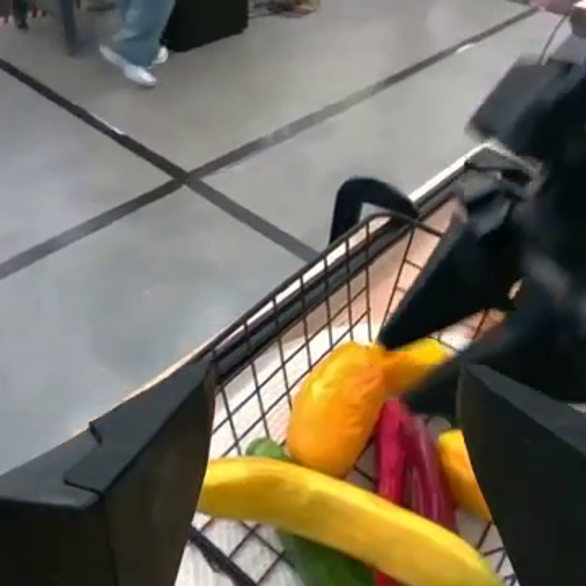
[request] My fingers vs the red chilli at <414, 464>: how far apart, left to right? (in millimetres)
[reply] Right: 71mm
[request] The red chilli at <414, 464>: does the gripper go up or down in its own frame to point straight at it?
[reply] Down
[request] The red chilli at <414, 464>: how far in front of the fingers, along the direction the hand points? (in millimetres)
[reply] About 212mm
